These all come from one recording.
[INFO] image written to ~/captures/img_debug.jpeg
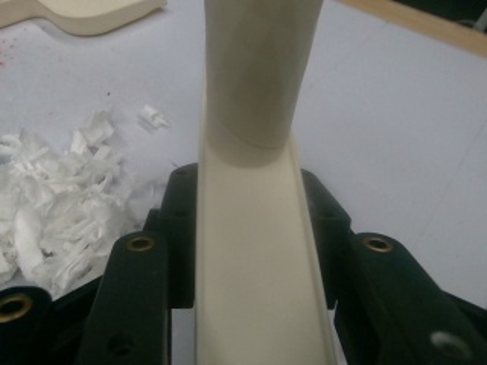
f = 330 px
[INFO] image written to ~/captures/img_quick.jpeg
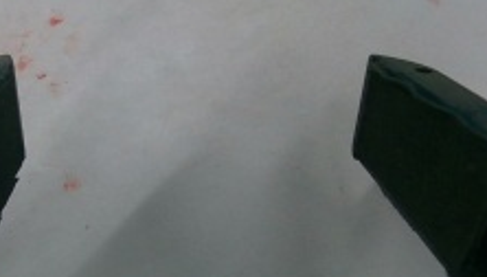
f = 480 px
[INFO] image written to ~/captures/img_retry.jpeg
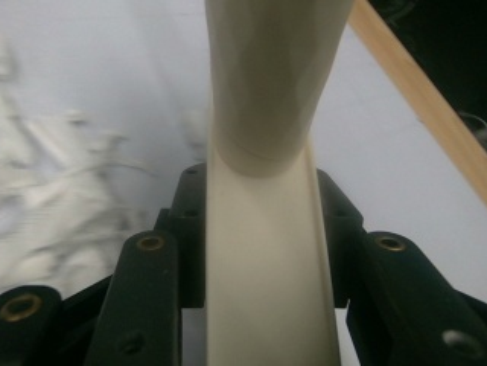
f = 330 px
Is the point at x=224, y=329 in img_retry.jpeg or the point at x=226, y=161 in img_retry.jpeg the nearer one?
The point at x=224, y=329 in img_retry.jpeg.
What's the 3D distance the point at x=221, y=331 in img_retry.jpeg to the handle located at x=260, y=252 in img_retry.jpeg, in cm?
1.9 cm.
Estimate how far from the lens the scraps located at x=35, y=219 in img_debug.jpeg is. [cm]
16.5 cm.
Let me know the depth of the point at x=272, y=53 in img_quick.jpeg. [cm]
13.5 cm.
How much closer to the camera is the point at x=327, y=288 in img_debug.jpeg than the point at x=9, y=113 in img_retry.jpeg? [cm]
5.3 cm.
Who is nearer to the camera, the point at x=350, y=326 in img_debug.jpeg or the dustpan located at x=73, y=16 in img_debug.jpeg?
The point at x=350, y=326 in img_debug.jpeg.
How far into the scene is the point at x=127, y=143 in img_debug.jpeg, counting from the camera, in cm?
21.6 cm.
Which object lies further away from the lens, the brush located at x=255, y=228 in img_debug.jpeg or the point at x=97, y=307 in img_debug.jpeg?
The brush located at x=255, y=228 in img_debug.jpeg.
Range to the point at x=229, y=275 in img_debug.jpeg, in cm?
7.2 cm.
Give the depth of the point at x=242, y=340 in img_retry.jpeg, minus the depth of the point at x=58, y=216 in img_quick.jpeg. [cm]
-5.4 cm.
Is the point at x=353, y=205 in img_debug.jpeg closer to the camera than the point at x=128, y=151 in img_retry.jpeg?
No.
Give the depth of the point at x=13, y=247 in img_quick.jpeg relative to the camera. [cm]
11.8 cm.
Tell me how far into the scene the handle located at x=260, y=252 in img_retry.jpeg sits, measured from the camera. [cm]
7.7 cm.
